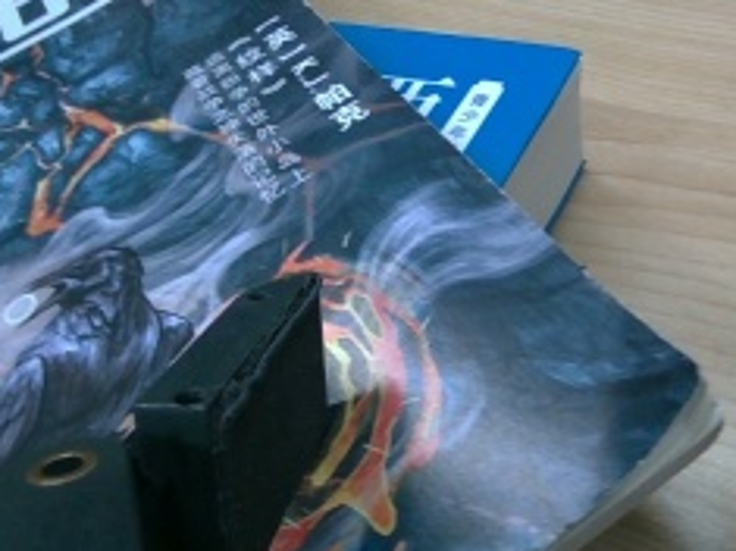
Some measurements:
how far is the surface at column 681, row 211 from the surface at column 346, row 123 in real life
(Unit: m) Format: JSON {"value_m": 0.087}
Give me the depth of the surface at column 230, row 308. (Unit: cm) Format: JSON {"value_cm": 8.4}
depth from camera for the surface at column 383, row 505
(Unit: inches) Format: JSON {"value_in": 3.1}
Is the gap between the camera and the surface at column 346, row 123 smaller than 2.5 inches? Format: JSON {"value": false}
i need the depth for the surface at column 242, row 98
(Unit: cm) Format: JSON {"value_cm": 16.5}
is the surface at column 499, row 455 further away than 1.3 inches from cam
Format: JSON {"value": true}
